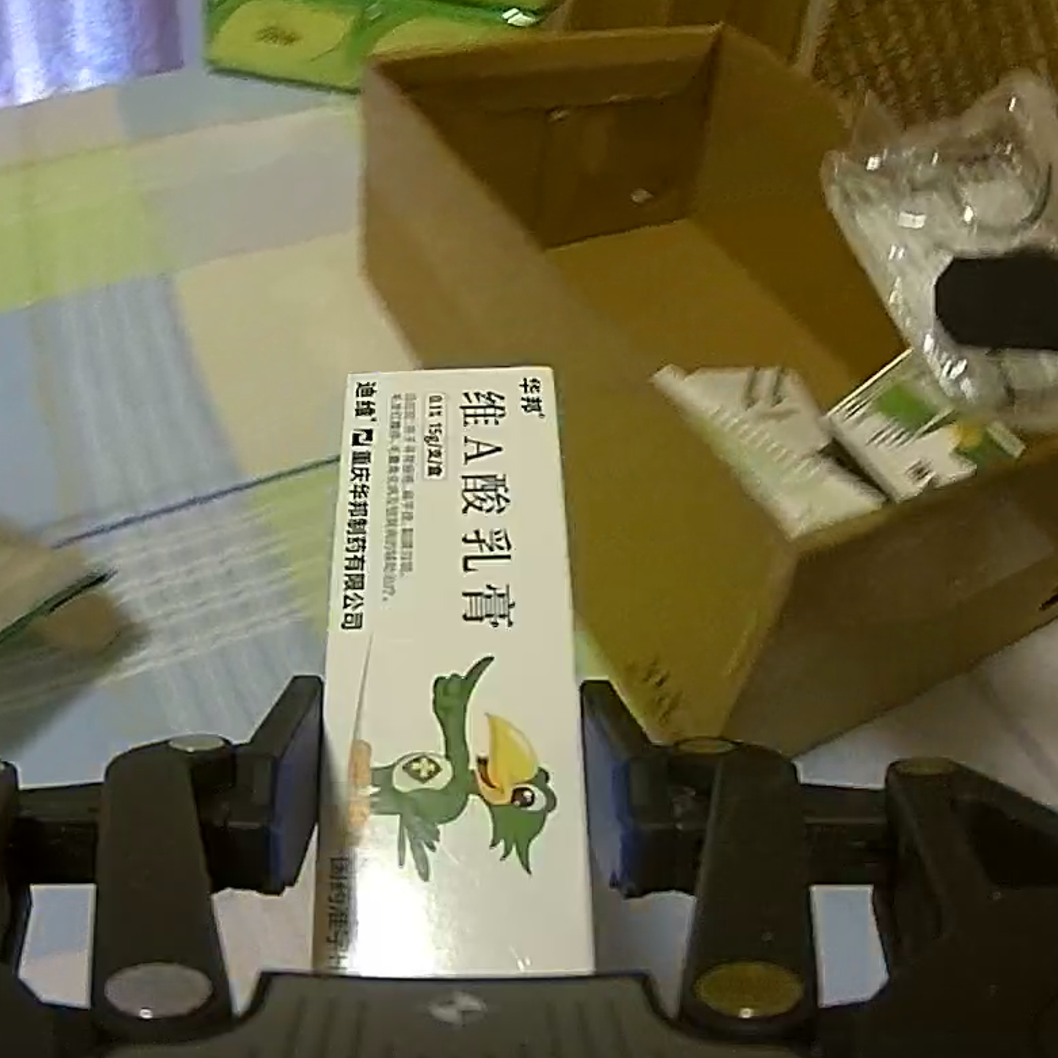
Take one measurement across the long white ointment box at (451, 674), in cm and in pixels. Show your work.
True span ≈ 3.6 cm
Edges: (327, 683), (575, 667)
Span in the image = √((575 - 327)² + (683 - 667)²) = 249 px
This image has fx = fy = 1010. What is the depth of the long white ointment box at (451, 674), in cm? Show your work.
Distance = focal length · true span / span in the image = 1010 · 3.6 / 249 = 14.6 cm
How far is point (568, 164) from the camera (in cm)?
53.5
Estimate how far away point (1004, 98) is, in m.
0.193
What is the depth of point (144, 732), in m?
0.334
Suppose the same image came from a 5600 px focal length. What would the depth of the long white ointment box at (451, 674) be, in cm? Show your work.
Distance = focal length · true span / span in the image = 5600 · 3.6 / 249 = 81.0 cm
